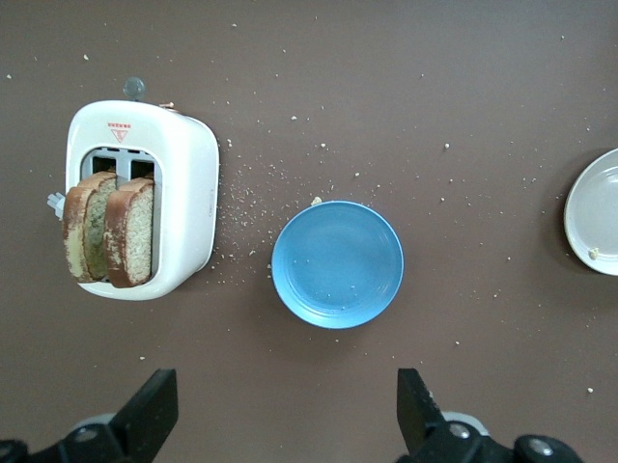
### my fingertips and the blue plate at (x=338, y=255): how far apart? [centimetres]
41.3 cm

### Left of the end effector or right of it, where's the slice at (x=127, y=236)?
left

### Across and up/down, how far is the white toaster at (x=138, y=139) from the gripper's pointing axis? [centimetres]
left: 17.2 cm and up: 14.3 cm

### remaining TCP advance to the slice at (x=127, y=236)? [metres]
0.189 m

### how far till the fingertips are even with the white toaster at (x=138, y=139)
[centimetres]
23.9 cm

